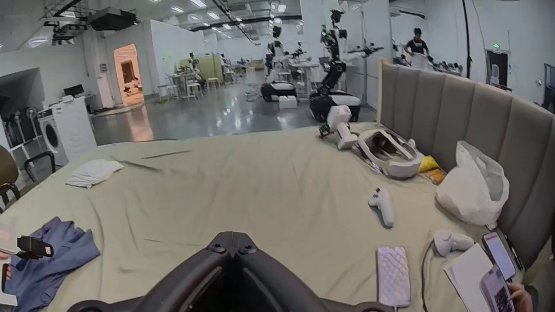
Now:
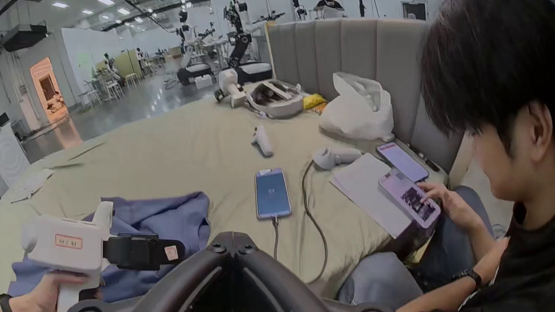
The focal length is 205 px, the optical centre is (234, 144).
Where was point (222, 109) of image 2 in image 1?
[327, 148]
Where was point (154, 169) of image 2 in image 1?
[254, 208]
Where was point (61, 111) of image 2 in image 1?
[137, 96]
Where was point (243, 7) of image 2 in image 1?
[343, 33]
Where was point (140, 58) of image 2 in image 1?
[223, 64]
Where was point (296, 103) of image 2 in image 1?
[416, 165]
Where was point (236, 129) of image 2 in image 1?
[350, 181]
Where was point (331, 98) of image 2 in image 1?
[447, 167]
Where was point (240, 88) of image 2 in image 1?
[348, 127]
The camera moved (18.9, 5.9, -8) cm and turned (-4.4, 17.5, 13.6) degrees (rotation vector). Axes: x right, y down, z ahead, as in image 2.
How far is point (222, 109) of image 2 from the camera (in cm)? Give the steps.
Same point in image 1: (327, 148)
Lens distortion: too large to triangulate
Estimated depth ≈ 101.4 cm
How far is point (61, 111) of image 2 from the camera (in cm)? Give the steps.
Same point in image 1: (137, 96)
Lens distortion: too large to triangulate
Estimated depth ≈ 556.8 cm
